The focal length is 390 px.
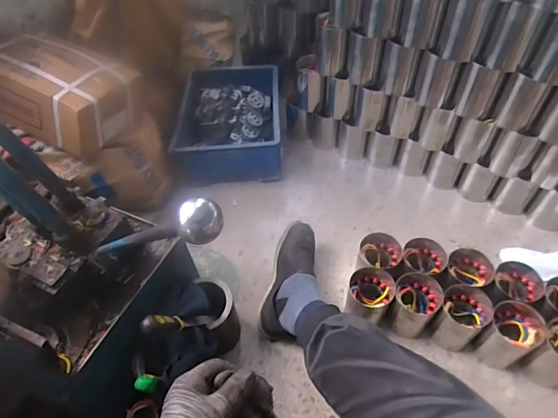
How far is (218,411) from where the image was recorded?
1.271 ft

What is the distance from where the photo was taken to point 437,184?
108.1cm

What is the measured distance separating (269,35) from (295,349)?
94.1 centimetres

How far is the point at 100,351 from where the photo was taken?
0.623m

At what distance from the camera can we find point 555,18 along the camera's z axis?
68.8 centimetres

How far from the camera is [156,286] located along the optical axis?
0.705 metres

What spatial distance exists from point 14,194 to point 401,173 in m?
0.967

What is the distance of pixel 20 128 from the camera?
3.021ft

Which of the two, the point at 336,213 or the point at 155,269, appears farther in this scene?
the point at 336,213

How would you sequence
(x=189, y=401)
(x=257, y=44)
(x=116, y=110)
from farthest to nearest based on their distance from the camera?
(x=257, y=44) > (x=116, y=110) > (x=189, y=401)

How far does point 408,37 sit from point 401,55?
0.145 ft

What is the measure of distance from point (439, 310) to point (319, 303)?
0.239 m

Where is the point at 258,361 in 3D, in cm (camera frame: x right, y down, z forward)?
(-4.2, 32.2, 82.9)

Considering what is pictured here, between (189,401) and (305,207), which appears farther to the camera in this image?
(305,207)

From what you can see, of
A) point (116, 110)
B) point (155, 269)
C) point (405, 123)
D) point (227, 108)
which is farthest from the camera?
point (227, 108)

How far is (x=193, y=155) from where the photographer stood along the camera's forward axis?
1041 millimetres

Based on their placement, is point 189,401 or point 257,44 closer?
point 189,401

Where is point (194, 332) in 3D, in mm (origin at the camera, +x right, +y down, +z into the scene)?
(-148, 215, 686)

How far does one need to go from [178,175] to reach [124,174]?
0.135m

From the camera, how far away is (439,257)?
850mm

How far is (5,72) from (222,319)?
0.685 m

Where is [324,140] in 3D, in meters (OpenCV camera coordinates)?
(0.138, -0.206, 1.185)

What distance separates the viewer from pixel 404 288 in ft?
2.688
